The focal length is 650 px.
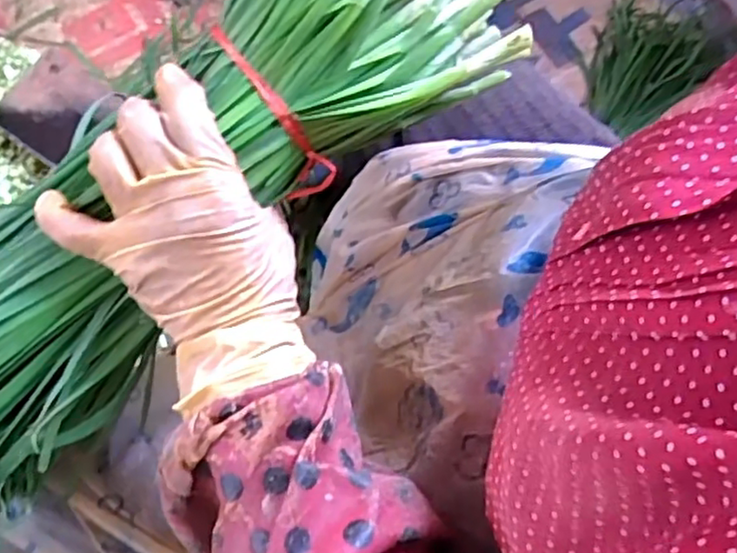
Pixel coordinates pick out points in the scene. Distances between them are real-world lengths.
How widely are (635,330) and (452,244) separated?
199 mm

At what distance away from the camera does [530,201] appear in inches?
14.64

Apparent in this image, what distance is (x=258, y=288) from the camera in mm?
293

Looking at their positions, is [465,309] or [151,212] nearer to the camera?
[151,212]

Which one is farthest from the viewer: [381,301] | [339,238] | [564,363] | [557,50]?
[557,50]

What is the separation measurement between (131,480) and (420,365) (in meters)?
0.207

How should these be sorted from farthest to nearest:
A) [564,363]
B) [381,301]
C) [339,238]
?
1. [339,238]
2. [381,301]
3. [564,363]

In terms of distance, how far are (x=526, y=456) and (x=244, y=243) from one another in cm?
14.7

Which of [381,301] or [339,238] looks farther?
[339,238]

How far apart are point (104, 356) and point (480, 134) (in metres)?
0.306

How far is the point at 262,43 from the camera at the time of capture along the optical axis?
0.302 metres

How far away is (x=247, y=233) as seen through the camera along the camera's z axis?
0.288m

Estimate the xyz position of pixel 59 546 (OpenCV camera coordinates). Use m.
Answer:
(-0.198, 0.173, 0.386)

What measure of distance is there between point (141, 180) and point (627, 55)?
91.4cm

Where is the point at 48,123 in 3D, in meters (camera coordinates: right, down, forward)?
(-0.321, -0.151, 0.632)

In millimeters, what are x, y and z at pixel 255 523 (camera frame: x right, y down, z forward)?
(-47, 103, 260)

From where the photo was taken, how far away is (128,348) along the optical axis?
32.6 cm

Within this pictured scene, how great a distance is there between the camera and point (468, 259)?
384mm

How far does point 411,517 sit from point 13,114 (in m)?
0.587

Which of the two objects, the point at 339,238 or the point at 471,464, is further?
the point at 339,238

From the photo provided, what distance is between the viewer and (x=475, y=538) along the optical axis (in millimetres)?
307

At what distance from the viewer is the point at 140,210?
0.282m

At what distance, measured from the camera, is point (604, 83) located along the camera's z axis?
990 millimetres
